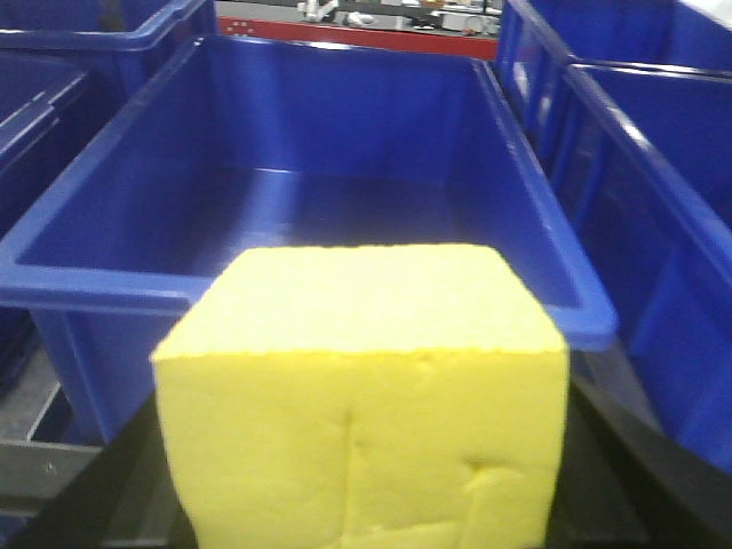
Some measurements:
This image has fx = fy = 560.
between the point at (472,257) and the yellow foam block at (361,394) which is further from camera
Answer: the point at (472,257)
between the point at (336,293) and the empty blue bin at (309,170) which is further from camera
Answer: the empty blue bin at (309,170)
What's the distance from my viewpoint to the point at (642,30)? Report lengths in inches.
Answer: roughly 41.3 inches
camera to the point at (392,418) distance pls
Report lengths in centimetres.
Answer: roughly 7.6 centimetres
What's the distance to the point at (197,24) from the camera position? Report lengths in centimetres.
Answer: roughly 73.5 centimetres
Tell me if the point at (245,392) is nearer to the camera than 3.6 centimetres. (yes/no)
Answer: no
